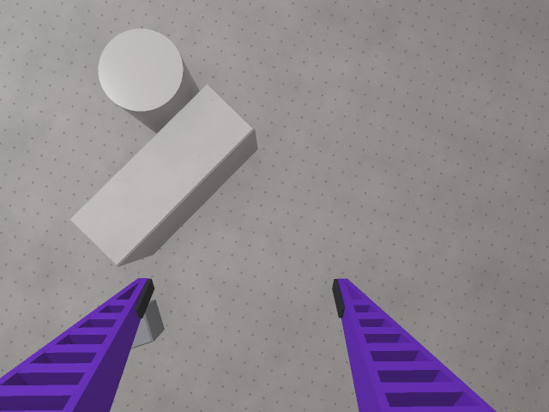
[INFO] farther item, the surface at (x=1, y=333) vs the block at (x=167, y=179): surface at (x=1, y=333)
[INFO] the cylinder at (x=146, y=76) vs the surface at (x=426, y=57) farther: surface at (x=426, y=57)
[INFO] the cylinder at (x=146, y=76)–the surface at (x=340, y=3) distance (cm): 21
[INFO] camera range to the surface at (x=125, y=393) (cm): 27
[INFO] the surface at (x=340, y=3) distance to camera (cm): 28
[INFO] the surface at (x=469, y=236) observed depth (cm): 28
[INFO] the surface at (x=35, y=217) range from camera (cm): 27
